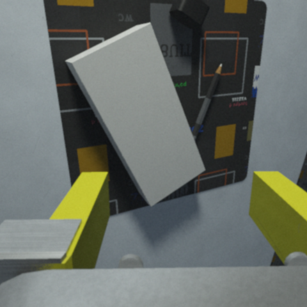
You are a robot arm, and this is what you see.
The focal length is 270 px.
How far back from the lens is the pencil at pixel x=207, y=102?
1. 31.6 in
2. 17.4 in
2. 17.4 in
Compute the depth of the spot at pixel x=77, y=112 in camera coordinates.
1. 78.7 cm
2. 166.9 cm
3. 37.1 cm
3. 37.1 cm
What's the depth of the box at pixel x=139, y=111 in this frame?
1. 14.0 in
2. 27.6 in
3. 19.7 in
1. 14.0 in
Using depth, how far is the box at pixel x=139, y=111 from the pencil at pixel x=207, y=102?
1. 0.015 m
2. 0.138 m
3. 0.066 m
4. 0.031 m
2. 0.138 m
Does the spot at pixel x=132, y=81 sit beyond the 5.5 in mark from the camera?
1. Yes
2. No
1. Yes
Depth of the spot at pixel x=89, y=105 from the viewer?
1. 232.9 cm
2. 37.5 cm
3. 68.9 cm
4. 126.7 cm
2. 37.5 cm
